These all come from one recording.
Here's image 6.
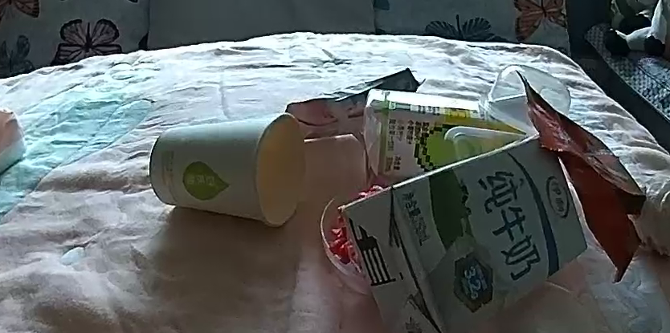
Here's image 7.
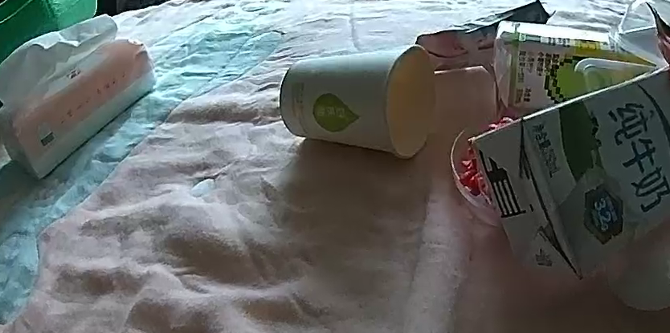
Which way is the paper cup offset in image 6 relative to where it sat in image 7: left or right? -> Left
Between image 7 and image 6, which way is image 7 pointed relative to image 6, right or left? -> Left
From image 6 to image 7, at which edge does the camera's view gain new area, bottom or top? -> Bottom
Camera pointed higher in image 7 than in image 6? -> No
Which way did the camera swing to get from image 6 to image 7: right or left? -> Left
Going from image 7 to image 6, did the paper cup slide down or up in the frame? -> Down
